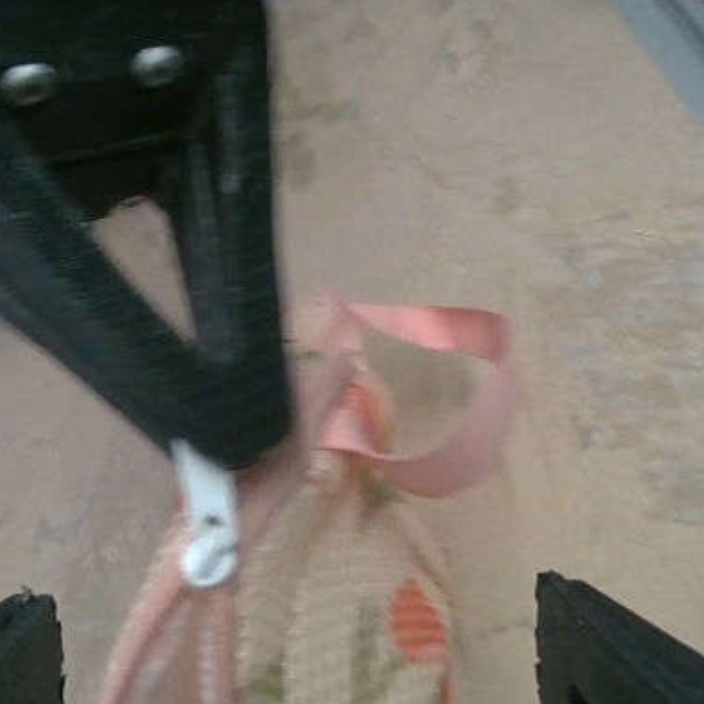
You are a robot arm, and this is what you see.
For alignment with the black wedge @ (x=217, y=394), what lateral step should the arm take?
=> Left by 1.2 centimeters
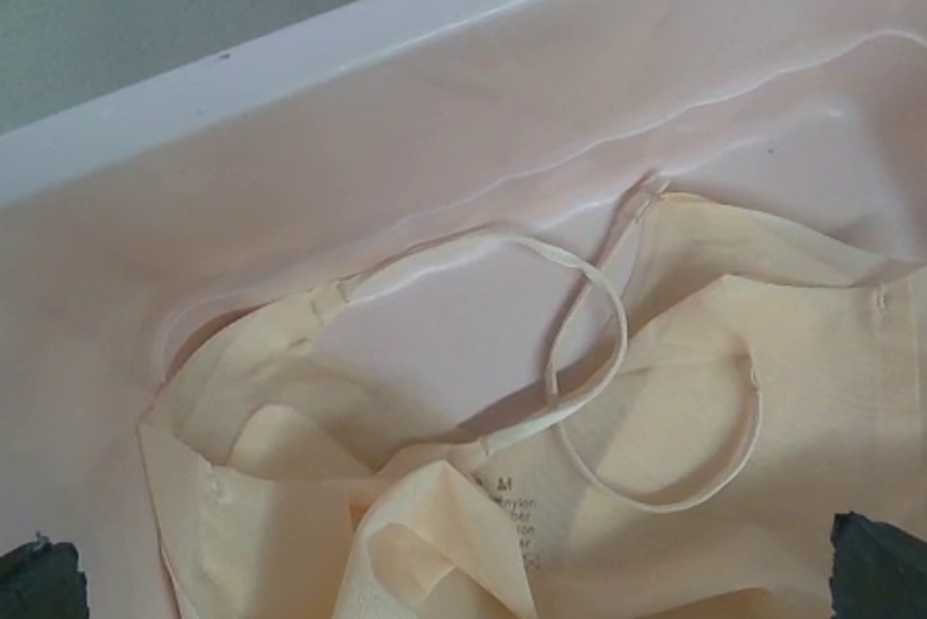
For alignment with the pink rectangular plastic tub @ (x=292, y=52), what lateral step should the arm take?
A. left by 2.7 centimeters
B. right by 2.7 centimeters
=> A
